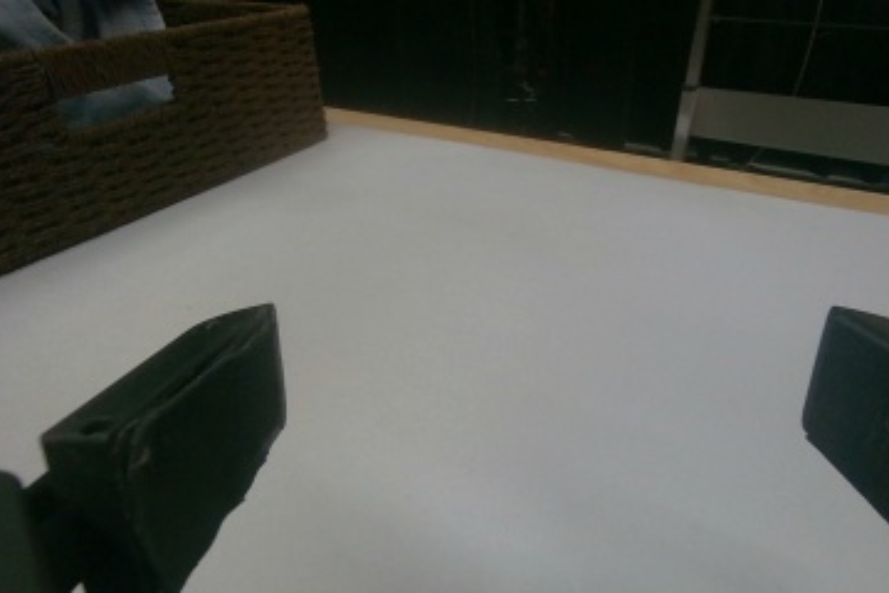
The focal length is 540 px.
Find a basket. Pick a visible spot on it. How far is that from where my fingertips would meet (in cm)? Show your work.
Where the fingertips would meet: pixel (530, 327), depth ≈ 11.2 cm
Basket: pixel (65, 181), depth ≈ 34.6 cm
Ahead = object depth - fingertip depth = 34.6 - 11.2 = 23.4 cm
Right of the fingertips ≈ -28.4 cm
Down from the fingertips ≈ -8.1 cm
Straight-line distance = √(ahead² + right² + down²) = √(23.4² + (-28.4)² + (-8.1)²) = 37.7 cm
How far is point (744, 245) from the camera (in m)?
0.35
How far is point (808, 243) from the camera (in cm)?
35.3
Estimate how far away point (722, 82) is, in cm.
159.1
